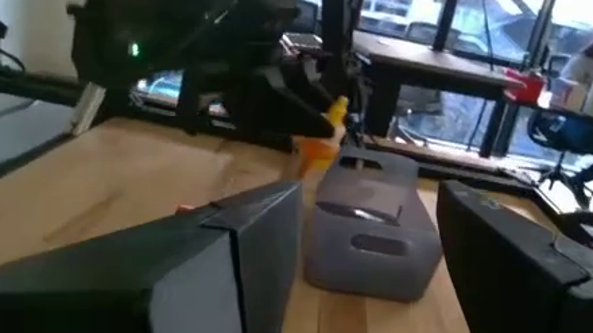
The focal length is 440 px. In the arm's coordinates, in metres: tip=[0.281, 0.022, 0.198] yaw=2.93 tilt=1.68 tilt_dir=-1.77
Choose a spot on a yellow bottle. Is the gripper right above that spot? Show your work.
Yellow bottle: at (318, 148)
Going straight down, the gripper lands: below the image
Offset right in the image ≈ -0.009 m
Offset up in the image ≈ 0.257 m
Image right, in the arm's axes = (cos(yaw), sin(yaw)) = (cos(2.93), sin(2.93)) = (-0.978, 0.210)
Image up, in the arm's axes = (-sin(yaw), cos(yaw)) = (-0.210, -0.978)
Move = offset right * image right + offset up * image up = -0.009 * (-0.978, 0.210) + 0.257 * (-0.210, -0.978) = (-0.045, -0.253) m
Goal = tip + move = (0.281, 0.022) + (-0.045, -0.253) = (0.236, -0.231) m
Length of the move = sqrt((-0.045)^2 + (-0.253)^2) = 0.257 m
Lined up (within 0.02 m)? 0.257 >= 0.02, so no
